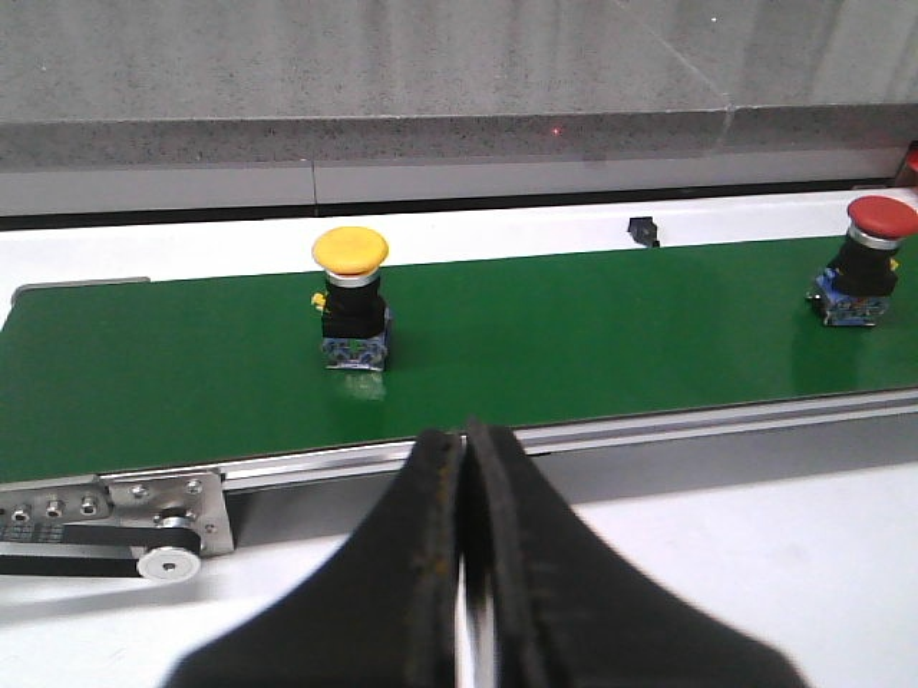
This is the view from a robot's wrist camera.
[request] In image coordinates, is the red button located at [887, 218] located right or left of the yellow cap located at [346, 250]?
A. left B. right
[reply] B
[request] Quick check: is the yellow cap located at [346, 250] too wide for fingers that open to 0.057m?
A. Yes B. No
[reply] B
